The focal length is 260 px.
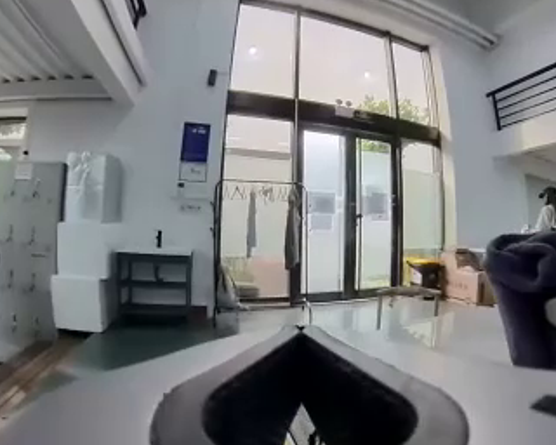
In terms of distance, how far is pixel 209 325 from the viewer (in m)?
2.48

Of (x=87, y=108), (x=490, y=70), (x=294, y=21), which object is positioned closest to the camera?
(x=87, y=108)

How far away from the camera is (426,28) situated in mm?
3406

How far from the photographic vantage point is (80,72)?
2.21 m

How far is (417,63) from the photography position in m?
3.70

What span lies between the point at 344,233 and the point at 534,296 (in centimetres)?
328.3

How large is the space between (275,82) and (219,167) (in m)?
1.39

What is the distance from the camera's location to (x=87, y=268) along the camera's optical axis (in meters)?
2.04

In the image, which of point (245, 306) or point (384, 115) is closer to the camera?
point (245, 306)

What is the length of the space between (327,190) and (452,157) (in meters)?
2.09

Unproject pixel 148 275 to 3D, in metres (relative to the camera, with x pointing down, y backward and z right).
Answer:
(0.538, -2.493, -1.288)

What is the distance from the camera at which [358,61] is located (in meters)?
3.41

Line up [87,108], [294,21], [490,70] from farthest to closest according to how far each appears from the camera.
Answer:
[490,70] → [294,21] → [87,108]

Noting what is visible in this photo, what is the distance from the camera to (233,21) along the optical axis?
9.204ft

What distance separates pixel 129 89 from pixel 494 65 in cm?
595.2

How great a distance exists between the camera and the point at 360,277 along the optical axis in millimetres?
3375

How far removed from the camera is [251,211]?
2.80 metres

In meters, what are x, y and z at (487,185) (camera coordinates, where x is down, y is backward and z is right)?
(-0.570, -3.560, 3.460)

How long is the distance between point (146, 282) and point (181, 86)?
2.13 m

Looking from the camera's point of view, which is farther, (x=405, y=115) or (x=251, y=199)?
(x=405, y=115)

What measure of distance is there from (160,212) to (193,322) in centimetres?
115.7

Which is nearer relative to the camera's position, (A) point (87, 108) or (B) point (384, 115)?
(A) point (87, 108)

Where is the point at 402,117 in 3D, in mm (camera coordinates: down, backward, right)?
(-1600, -3551, 1893)
